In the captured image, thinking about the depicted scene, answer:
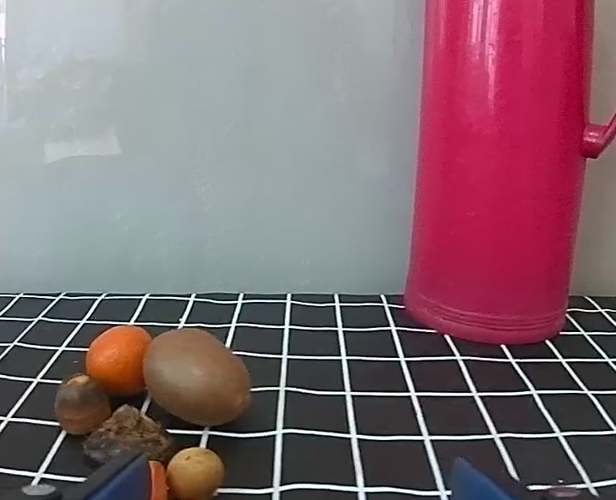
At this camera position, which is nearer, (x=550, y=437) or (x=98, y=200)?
(x=550, y=437)

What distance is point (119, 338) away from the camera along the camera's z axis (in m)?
0.330

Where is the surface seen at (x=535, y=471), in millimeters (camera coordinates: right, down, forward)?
(115, 109, 275)

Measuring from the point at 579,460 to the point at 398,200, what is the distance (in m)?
0.293

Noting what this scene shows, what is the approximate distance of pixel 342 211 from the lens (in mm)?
525

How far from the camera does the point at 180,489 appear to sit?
235mm

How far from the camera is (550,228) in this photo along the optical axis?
1.352 feet

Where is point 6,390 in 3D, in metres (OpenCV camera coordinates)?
(-0.186, 0.083, 0.333)

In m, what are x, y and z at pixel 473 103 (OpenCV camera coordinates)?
(0.114, -0.104, 0.402)

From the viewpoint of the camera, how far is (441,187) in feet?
1.416

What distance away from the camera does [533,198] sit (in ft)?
1.328

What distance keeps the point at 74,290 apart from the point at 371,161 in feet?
0.968

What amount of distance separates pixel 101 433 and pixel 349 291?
313 mm

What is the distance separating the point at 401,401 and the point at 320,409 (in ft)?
0.161

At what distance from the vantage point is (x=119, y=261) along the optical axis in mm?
531

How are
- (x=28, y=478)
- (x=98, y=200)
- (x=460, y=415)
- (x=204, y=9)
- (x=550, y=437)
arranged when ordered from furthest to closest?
(x=98, y=200) → (x=204, y=9) → (x=460, y=415) → (x=550, y=437) → (x=28, y=478)

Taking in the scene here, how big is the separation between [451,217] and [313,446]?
0.209 m

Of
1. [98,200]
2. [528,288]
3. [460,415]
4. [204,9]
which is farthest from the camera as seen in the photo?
[98,200]

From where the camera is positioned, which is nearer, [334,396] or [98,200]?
[334,396]

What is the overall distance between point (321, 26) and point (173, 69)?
12.9 centimetres

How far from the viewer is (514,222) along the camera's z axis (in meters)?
0.410

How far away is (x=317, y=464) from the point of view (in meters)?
0.281

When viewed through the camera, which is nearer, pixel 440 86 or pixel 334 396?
pixel 334 396
